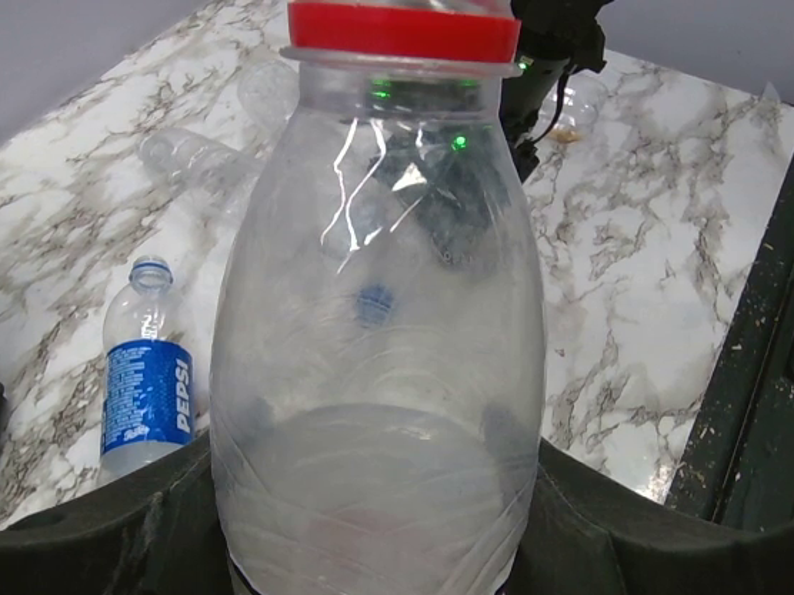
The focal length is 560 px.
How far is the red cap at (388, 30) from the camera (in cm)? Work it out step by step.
True size ≈ 2.9 cm
Edge pixels: (289, 22), (516, 41)
Size in the image = √((516 − 289)² + (41 − 22)²) = 228 px
Depth = focal length × true size / size in the image = 560 × 2.9 / 228 = 7.1 cm
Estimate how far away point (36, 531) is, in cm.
6.9
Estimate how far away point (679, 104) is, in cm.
59.7
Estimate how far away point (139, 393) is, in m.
0.357
